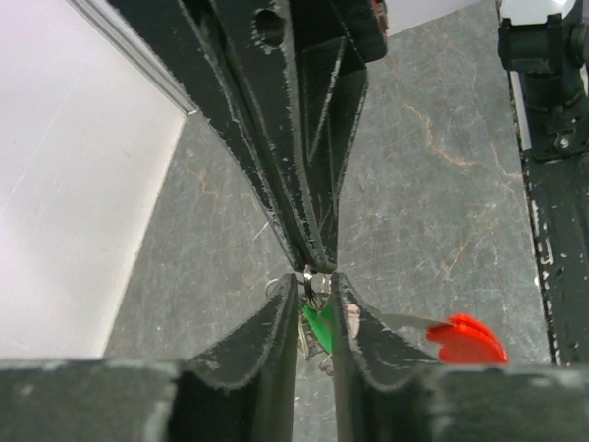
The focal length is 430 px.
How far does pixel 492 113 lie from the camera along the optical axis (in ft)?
1.896

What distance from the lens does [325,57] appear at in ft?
0.471

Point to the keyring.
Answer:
[318, 283]

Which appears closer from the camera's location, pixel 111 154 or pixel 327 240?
pixel 327 240

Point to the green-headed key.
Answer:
[320, 326]

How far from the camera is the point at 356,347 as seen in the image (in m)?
0.083

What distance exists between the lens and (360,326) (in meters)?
0.095

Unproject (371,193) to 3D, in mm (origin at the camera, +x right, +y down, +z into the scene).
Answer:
(115, -41, 623)

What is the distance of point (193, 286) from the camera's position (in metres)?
0.726

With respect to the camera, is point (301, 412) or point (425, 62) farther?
point (425, 62)

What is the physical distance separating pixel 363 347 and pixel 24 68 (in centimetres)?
89.0

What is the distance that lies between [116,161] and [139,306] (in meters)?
0.314

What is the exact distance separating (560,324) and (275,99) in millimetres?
420

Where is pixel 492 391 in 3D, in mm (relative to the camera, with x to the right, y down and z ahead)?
(15, 13, 31)

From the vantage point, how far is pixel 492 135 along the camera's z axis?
56.1cm

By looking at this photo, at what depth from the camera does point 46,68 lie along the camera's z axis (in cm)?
80.3

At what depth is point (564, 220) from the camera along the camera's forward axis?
454 millimetres

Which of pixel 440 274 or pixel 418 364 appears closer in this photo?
pixel 418 364

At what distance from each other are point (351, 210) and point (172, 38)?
1.728 feet
